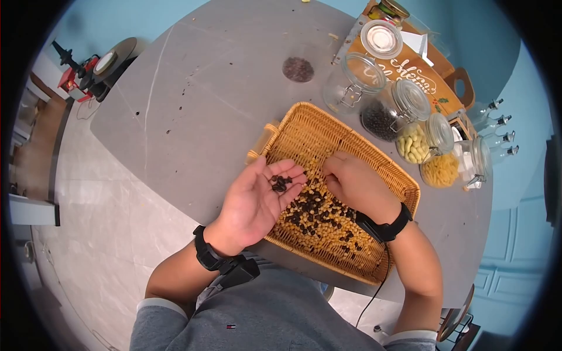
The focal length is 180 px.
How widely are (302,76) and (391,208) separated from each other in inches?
12.97

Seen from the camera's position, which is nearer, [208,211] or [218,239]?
[218,239]

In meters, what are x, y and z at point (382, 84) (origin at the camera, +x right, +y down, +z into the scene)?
(0.189, -0.186, 0.272)

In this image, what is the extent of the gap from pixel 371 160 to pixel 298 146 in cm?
16.9

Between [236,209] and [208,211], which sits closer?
[236,209]

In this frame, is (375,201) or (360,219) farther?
(360,219)

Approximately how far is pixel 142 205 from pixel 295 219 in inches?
49.71

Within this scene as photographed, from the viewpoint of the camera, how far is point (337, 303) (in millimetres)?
1049

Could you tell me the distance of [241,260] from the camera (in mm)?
228

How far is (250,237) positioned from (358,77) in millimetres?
463

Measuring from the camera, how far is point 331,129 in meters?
0.349

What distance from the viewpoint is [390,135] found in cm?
36.6

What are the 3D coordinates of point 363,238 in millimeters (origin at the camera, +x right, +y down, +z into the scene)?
(166, 120, 337)

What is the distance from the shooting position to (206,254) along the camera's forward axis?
0.691 ft

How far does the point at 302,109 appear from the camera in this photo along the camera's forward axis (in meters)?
0.331

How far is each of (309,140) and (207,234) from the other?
0.827 ft

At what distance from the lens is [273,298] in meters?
0.254

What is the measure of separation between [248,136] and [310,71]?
0.222 metres

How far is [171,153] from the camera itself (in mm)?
311

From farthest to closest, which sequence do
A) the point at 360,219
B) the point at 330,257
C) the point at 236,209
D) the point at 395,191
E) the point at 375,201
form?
the point at 395,191
the point at 330,257
the point at 360,219
the point at 375,201
the point at 236,209

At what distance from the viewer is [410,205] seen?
34.9 centimetres

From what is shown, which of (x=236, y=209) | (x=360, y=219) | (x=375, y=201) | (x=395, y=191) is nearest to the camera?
(x=236, y=209)

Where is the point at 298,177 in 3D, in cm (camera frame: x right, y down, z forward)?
(2.2, -0.5, 28.5)
